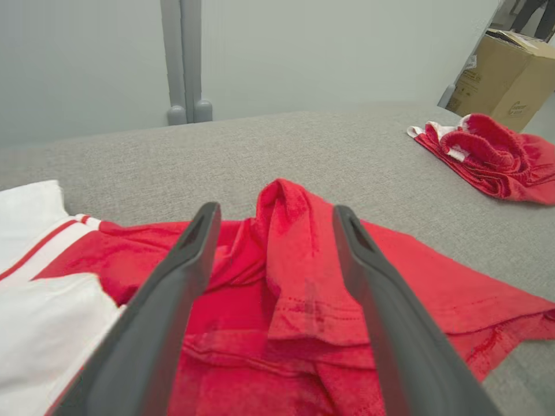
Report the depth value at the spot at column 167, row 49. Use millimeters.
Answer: Around 479 mm.
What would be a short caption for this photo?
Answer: Crumpled red clothing on a grey surface
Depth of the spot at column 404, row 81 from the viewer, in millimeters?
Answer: Approximately 792 mm.
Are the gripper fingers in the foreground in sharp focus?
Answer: No, they are blurry
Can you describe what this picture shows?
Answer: Two dark gripper fingers reach over crumpled red and white fabric on a grey surface, with another red bundle to the right and a cardboard box in the background.
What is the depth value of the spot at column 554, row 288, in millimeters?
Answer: Looks like 221 mm.
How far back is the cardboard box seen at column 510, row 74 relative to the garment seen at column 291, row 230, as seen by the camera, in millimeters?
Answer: Around 643 mm, I think.
